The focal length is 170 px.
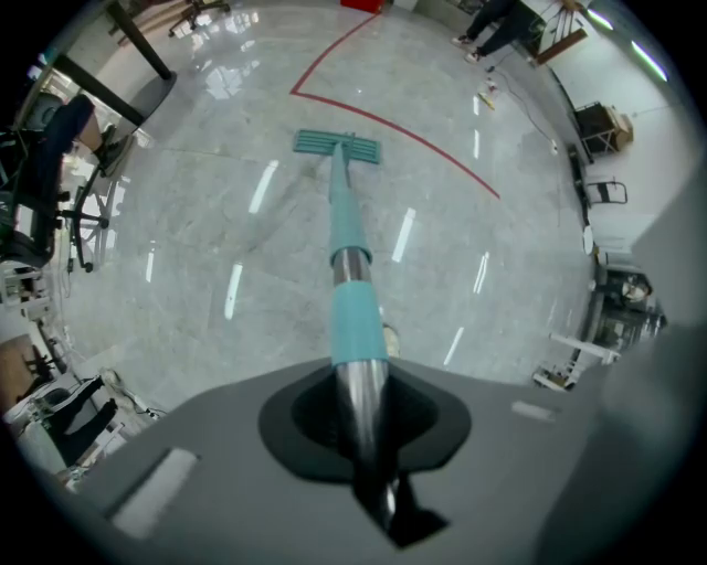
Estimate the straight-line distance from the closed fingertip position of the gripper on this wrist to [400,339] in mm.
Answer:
645

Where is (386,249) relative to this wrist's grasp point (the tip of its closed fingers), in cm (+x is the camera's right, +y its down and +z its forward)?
(11.6, -16.3, 51.3)

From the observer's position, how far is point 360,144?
1.785 feet

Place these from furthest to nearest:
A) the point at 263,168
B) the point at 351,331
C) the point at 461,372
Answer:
the point at 461,372, the point at 263,168, the point at 351,331

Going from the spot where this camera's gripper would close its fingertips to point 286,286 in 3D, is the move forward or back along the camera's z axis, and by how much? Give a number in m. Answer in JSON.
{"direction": "forward", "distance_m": 0.459}

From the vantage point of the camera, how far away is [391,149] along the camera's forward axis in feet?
1.884

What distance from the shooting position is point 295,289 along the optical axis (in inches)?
22.71

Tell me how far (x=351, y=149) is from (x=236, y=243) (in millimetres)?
550

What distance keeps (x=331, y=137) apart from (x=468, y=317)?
1.039m

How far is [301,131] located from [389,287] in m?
0.698

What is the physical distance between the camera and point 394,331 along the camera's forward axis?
2.210 ft

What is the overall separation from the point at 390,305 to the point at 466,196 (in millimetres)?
650

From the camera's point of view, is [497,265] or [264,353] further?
[497,265]

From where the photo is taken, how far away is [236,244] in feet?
1.687

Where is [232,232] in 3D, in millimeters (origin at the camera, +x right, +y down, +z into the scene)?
(-433, -165, 505)

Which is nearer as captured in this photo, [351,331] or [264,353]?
[351,331]

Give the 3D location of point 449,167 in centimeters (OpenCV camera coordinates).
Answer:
(45.1, -52.8, 63.5)

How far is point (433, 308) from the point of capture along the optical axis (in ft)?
2.297

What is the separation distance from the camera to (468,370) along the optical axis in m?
0.815

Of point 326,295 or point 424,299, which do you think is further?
point 424,299

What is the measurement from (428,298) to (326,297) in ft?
1.427

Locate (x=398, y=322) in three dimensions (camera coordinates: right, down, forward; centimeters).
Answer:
(18.8, 18.8, 67.3)

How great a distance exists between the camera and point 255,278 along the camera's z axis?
54.4 cm

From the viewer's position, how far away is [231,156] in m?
0.458

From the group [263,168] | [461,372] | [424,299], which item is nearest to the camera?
[263,168]

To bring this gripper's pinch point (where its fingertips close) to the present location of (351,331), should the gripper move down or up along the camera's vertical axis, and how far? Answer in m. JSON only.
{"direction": "up", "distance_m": 0.026}

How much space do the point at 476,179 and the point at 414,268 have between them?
62.3 centimetres
